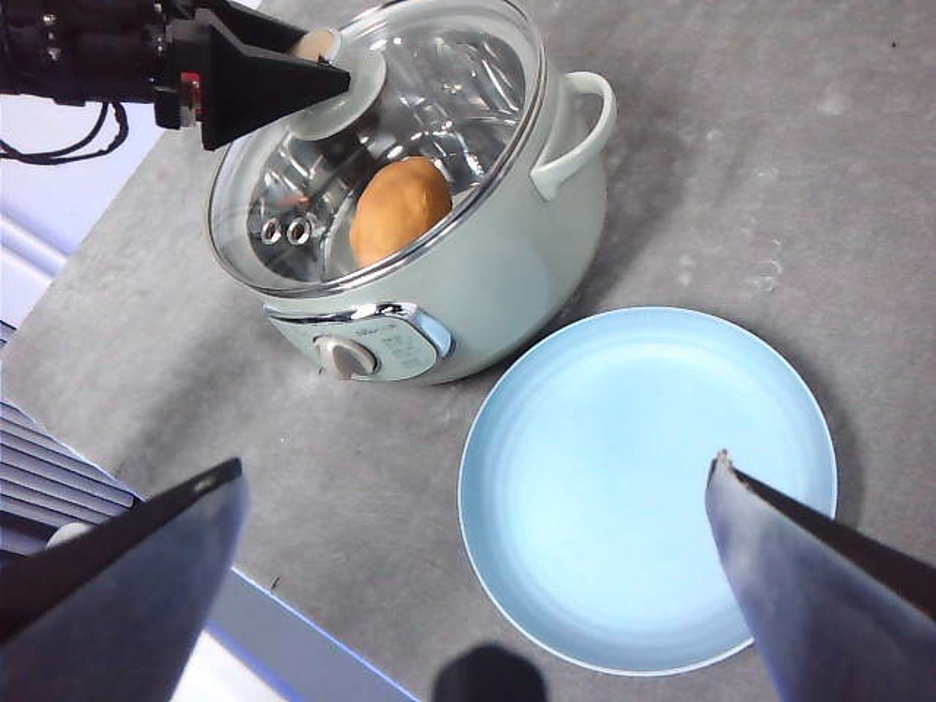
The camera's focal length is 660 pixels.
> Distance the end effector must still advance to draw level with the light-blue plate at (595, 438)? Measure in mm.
229 mm
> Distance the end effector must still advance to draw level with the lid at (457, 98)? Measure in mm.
379 mm
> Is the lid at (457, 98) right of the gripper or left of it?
left
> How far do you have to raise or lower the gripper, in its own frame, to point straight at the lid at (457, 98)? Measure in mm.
up: 69 mm
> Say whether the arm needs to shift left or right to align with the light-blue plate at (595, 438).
right
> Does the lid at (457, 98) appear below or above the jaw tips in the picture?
above
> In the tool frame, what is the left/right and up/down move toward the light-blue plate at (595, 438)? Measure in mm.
right: 69 mm, then down: 118 mm
